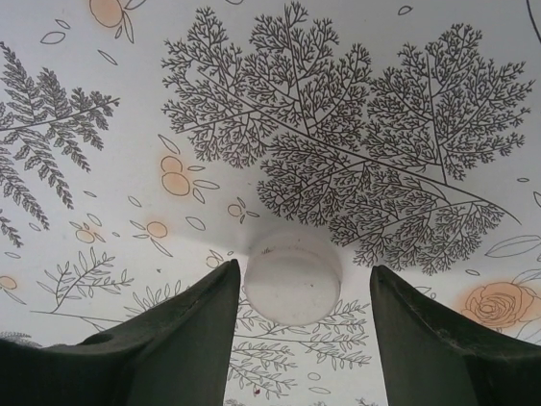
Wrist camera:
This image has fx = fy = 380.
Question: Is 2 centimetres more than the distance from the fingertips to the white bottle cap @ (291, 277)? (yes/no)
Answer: yes

